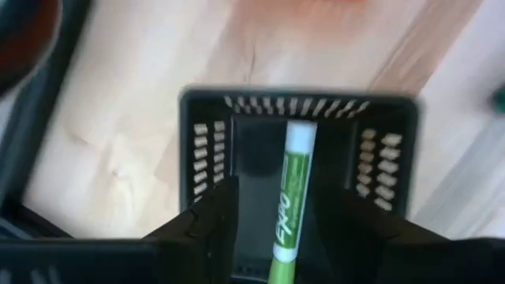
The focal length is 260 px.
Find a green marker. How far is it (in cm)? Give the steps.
Position in the image: (301, 134)
Opposite edges: (279, 201), (304, 204)
Size in the image = sqrt((304 - 279)^2 + (204 - 201)^2) = 25 px
True size ≈ 1.5 cm
Distance = focal length * true size / size in the image = 260 * 1.5 / 25 = 15.6 cm
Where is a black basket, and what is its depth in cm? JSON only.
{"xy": [233, 119], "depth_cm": 17.7}
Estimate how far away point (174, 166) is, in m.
0.192
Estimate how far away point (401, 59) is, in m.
0.158
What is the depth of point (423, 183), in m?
0.166
